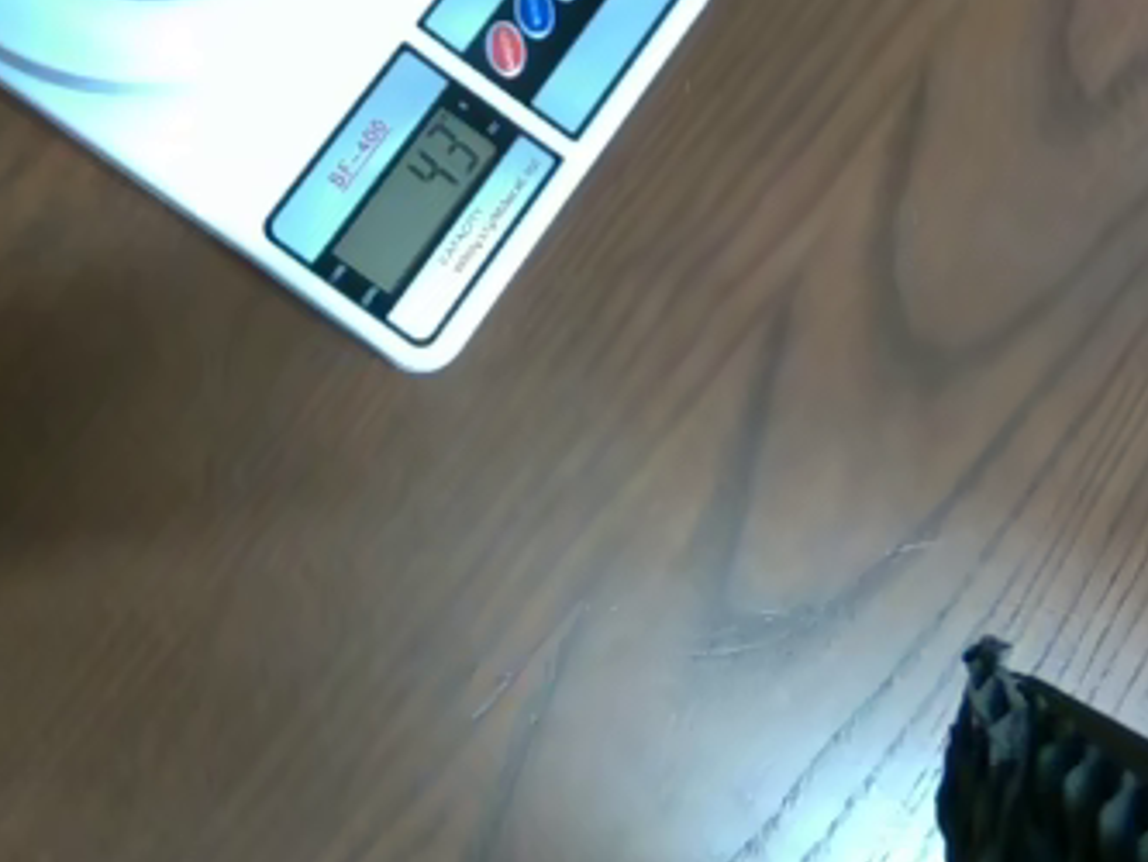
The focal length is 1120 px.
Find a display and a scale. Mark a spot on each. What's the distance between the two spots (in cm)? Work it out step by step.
Display: pixel (442, 163), depth ≈ 30.7 cm
Scale: pixel (367, 101), depth ≈ 30.7 cm
Offset across the image ≈ 2.7 cm
Depth offset = 30.7 − 30.7 = 0.0 cm
Distance = √(offset across the image² + depth offset²) = √(2.7² + 0.0²) = 2.7 cm
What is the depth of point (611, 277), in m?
0.321
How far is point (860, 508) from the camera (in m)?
0.310
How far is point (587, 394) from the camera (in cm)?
31.4
